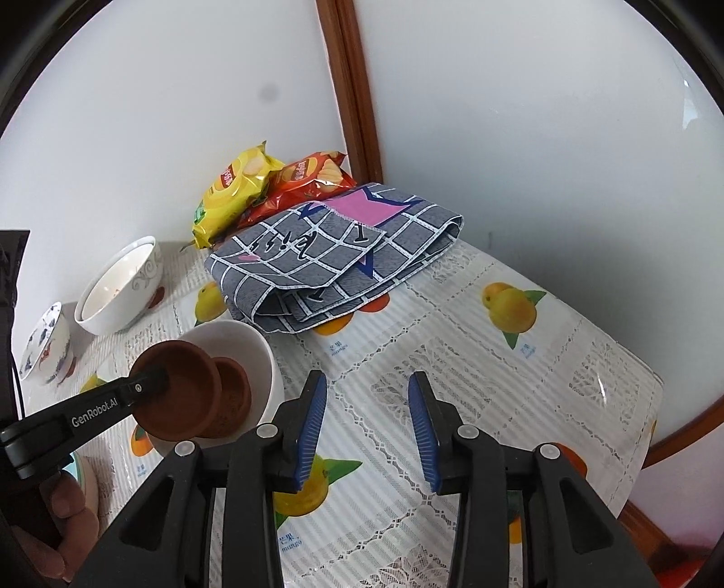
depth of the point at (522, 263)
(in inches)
Looks like 15.6 inches.
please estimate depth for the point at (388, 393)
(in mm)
210 millimetres, roughly.
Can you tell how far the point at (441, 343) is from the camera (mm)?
233 millimetres, roughly.
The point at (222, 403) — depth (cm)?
About 17.8 centimetres from the camera.
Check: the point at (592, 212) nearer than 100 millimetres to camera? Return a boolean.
false
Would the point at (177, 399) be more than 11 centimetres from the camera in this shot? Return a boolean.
true
